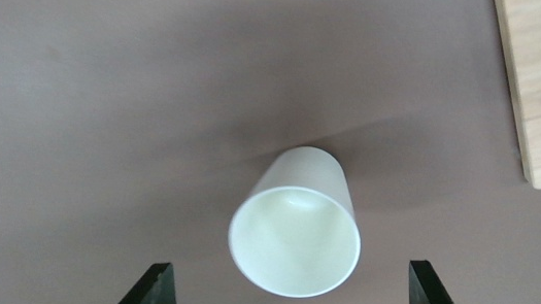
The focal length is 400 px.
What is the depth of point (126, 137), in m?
0.305
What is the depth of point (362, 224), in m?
0.317
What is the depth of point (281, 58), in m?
0.276
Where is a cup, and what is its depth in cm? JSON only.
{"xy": [293, 233], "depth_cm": 28.7}
